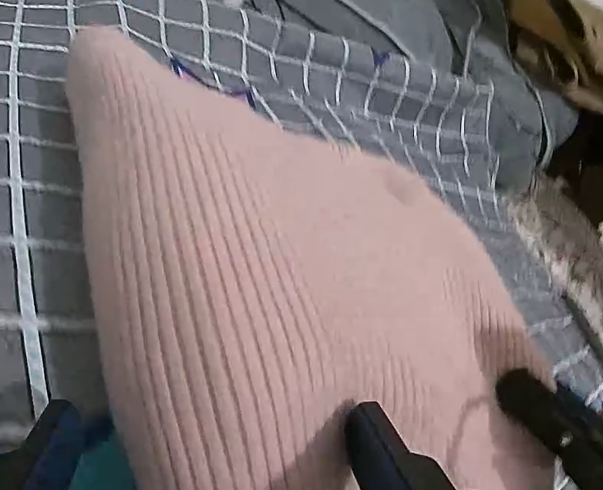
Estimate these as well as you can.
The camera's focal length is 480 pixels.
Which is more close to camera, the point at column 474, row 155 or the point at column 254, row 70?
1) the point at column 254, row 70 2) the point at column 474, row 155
1

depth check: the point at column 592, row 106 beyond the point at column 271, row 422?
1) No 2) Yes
2

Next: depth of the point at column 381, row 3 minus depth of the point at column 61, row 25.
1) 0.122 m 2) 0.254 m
2

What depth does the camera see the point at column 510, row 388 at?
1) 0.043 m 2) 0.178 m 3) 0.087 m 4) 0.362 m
2

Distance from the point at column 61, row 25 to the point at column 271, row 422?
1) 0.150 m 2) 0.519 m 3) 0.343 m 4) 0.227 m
3

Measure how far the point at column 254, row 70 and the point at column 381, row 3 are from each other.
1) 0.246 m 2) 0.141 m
1

